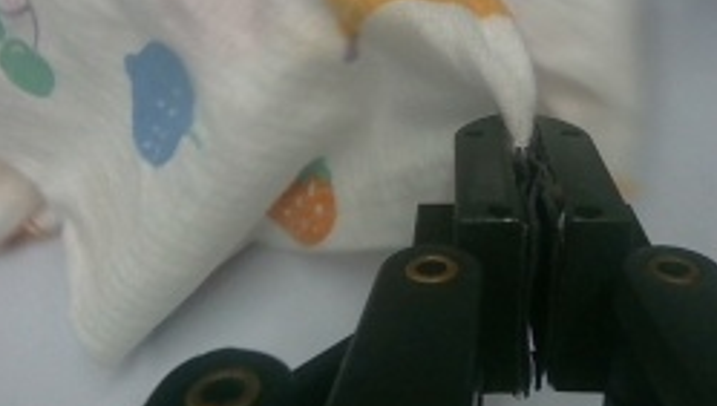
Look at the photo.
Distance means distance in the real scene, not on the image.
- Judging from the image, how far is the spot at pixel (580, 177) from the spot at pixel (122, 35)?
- Roughly 4.5 inches.
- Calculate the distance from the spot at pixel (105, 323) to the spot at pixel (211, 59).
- Roughly 2.9 inches.
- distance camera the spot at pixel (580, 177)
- Roughly 3.2 inches.
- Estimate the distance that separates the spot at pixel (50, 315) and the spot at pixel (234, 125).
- Roughly 4.2 inches.
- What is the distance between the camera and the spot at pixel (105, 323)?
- Roughly 6.6 inches.
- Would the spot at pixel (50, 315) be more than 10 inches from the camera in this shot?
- No.
